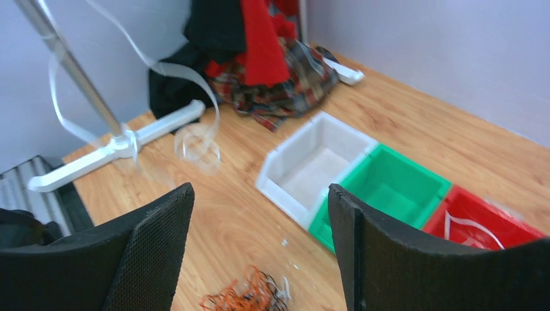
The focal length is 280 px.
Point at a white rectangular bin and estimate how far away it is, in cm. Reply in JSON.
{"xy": [312, 161], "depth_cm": 54.3}
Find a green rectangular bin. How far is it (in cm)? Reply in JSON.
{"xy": [394, 184], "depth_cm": 47.6}
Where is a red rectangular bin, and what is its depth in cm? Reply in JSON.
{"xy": [484, 227], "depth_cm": 39.0}
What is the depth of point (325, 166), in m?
0.533
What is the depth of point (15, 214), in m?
0.356
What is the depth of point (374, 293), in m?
0.082
